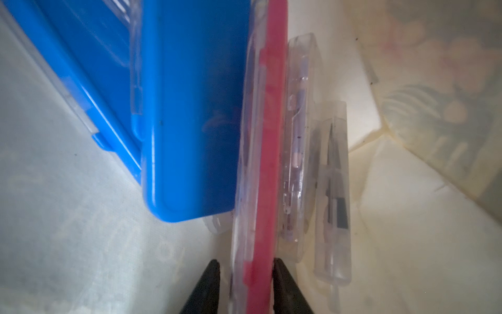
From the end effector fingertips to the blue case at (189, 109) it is 79mm.
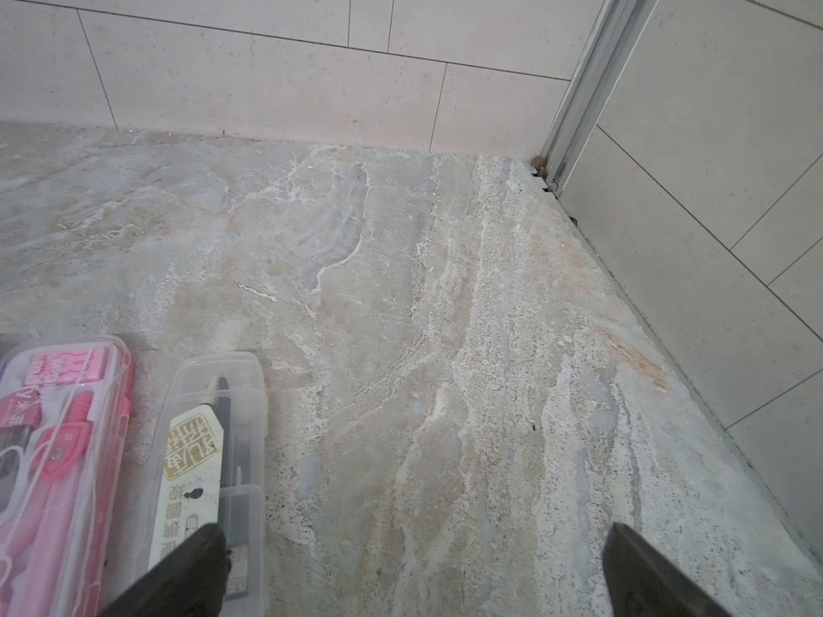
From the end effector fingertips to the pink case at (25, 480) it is 161mm.
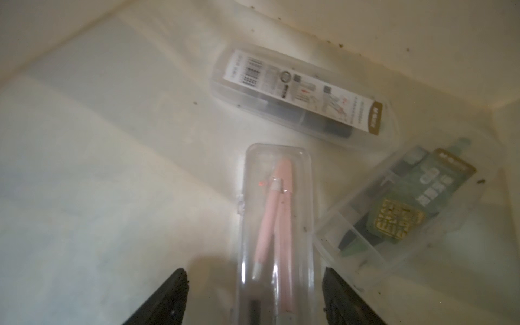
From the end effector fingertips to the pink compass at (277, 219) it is 37mm.
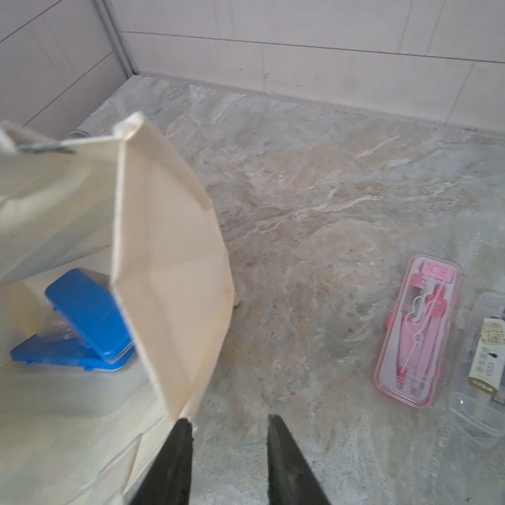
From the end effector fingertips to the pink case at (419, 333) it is 297mm.
